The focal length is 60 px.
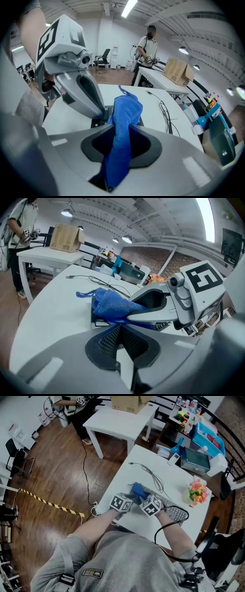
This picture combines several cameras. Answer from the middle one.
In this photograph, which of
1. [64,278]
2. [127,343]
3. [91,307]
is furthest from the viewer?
[64,278]

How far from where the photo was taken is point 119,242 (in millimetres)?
4176

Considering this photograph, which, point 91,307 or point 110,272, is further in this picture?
point 110,272

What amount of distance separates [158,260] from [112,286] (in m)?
2.94

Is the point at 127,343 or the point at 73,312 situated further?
the point at 73,312

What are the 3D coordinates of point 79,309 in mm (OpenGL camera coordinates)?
(-103, -32, -127)

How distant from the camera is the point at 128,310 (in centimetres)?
11.6

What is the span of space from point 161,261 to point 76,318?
303.4 centimetres

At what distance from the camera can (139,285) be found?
58.4cm

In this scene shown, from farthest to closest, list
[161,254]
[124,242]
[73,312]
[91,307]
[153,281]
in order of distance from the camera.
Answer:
[124,242] → [161,254] → [153,281] → [91,307] → [73,312]

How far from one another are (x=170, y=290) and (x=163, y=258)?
2.95 metres

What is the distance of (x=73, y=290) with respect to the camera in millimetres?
158

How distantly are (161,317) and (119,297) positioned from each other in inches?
3.25

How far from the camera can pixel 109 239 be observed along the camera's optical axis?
3692 millimetres

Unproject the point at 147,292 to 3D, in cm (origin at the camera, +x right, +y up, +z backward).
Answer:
(5.7, 0.9, -13.9)

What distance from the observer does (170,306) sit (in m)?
0.10

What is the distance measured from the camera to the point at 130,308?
0.387 feet

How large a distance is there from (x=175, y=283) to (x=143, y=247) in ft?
14.13

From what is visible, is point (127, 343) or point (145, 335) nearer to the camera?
point (145, 335)

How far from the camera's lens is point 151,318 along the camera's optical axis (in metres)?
0.10

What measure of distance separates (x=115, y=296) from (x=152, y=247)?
380.3 cm

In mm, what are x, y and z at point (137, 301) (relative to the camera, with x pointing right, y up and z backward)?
(35, -14, -145)

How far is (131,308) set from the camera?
0.390 feet
